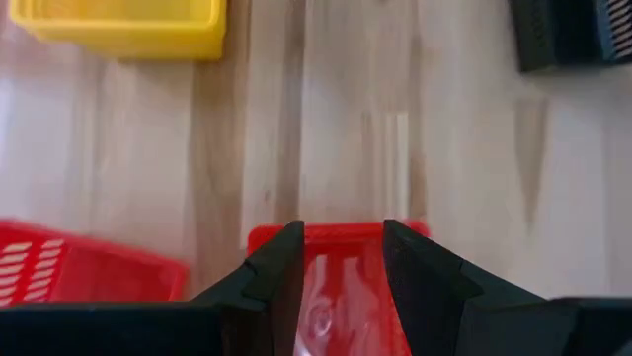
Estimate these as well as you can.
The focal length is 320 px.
<question>Depth of point (88, 43) from the viewer? Round it. Tell me briefly.</question>
<answer>Somewhere near 21 cm.</answer>
<question>Which is the more faraway one, point (148, 214) or point (593, 50)? Tell me briefly.</question>
<answer>Probably point (593, 50).</answer>
<question>If I'm looking through this camera, how far away is point (544, 224)? Round it. Tell me briefly.</question>
<answer>It's about 27 cm away.</answer>
<question>how far away is point (148, 214) from point (325, 319)
Round it. Tell me briefly.</question>
<answer>About 16 cm.</answer>
<question>Say whether point (375, 135) is located less than 10 cm from the camera that shot this. (Y/N)</question>
<answer>N</answer>
<question>Find the depth of point (329, 153). Round it. Tell me briefly.</question>
<answer>Its depth is about 26 cm.</answer>
<question>If I'm looking through this camera, how far away is point (325, 319)? Round it. Tell me briefly.</question>
<answer>25 cm, roughly.</answer>
<question>Give me the direct distance from point (88, 43) to point (593, 50). Round it. Tell me briefly.</question>
<answer>40 cm or so.</answer>
